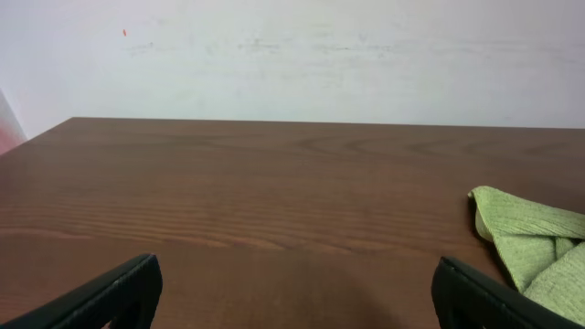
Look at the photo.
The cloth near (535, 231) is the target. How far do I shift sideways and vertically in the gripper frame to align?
You'd move 27cm right and 14cm down.
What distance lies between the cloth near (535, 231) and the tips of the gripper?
Estimated at 37cm.
